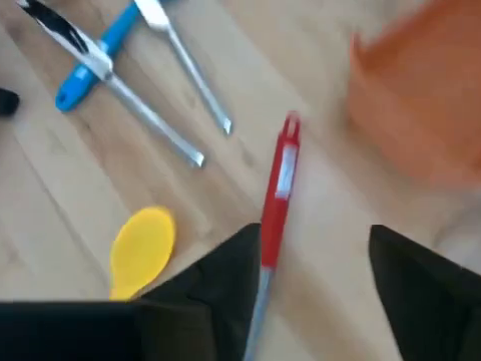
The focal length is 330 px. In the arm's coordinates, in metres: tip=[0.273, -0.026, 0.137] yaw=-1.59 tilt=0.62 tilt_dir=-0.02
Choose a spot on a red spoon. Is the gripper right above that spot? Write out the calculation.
Red spoon: pixel (273, 217)
Spot straight below the gripper: (300, 255)
Gap right in the picture ~ -0.021 m
Gap up in the picture ~ 0.029 m
Picture right, in the arm's axes = (cos(yaw), sin(yaw)) = (cos(-1.59), sin(-1.59)) = (-0.019, -1.000)
Picture up, in the arm's axes = (-sin(yaw), cos(yaw)) = (1.000, -0.019)
Move = gap right * picture right + gap up * picture up = -0.021 * (-0.019, -1.000) + 0.029 * (1.000, -0.019) = (0.029, 0.020) m
Target = tip + move = (0.273, -0.026) + (0.029, 0.020) = (0.302, -0.006) m
Length of the move = sqrt(0.029**2 + 0.020**2) = 0.035 m
Lined up (within 0.02 m)? 0.035 >= 0.02, so no
